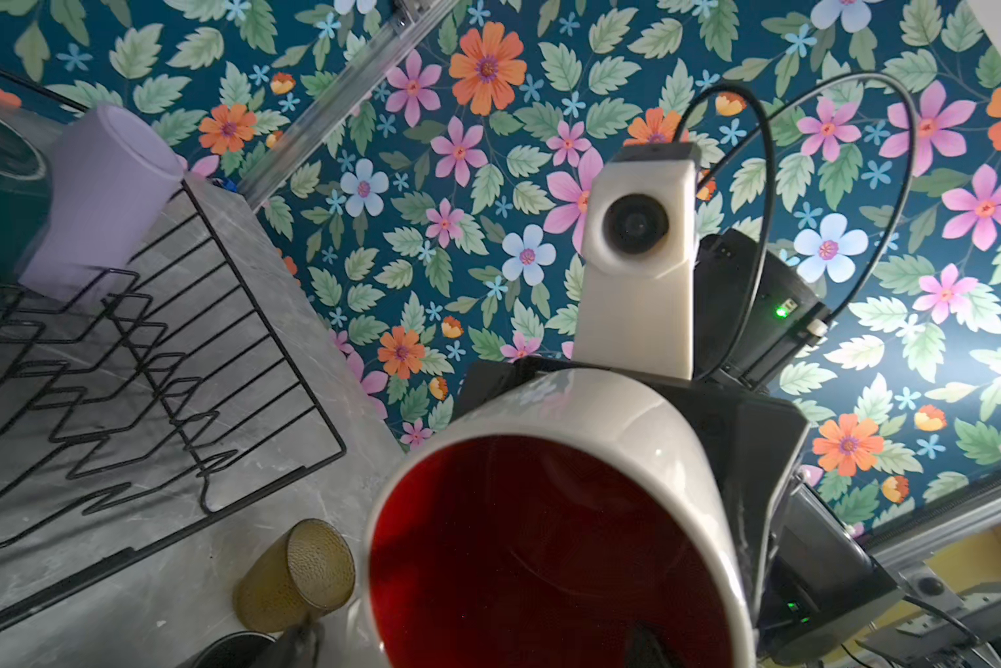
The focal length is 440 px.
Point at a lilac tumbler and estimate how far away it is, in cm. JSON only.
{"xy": [115, 165], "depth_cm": 30.6}
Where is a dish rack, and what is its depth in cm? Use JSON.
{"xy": [63, 389], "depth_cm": 31.9}
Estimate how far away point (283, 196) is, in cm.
79.1
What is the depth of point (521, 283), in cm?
72.5
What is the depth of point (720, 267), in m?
0.227
